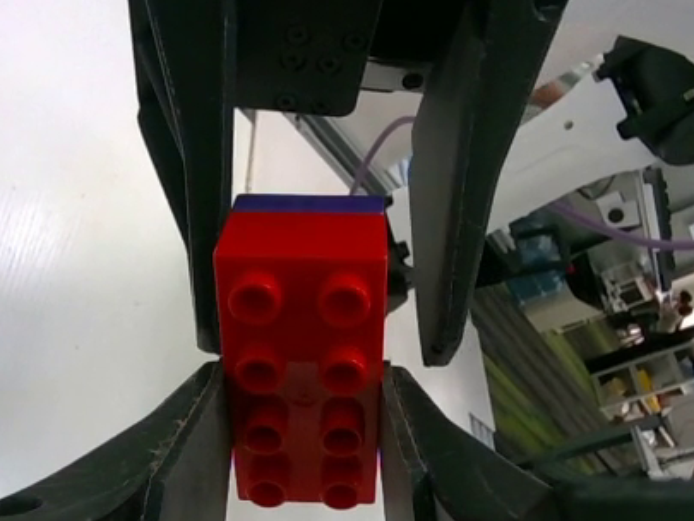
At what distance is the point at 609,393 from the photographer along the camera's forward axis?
4702 millimetres

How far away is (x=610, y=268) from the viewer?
451.5 cm

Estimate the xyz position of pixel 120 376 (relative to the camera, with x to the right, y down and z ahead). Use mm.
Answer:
(-154, 79, 451)

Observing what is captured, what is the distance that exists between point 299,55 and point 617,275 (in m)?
4.72

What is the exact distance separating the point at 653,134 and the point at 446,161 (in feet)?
1.11

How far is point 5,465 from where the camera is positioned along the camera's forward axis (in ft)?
1.16

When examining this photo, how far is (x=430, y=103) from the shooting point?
17.1 centimetres

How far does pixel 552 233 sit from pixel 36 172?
1973mm

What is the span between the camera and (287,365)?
0.434 ft

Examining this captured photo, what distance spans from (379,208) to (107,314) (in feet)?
1.22

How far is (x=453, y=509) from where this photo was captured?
67 mm

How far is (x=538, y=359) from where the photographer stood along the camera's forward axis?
169.93 inches

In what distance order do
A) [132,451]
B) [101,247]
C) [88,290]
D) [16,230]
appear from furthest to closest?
[101,247] → [88,290] → [16,230] → [132,451]

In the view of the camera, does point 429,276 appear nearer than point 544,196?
Yes

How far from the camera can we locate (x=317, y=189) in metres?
0.84

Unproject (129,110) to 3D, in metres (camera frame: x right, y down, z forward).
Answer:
(-0.190, -0.130, 0.588)

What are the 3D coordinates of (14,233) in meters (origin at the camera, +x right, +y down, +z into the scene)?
(-0.212, -0.017, 0.424)

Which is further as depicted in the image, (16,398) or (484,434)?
(484,434)

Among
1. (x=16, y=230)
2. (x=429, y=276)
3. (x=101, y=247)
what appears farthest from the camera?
(x=101, y=247)

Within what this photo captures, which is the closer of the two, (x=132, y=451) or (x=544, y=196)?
(x=132, y=451)

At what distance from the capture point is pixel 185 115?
0.439 ft

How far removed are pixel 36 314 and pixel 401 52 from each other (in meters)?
0.33
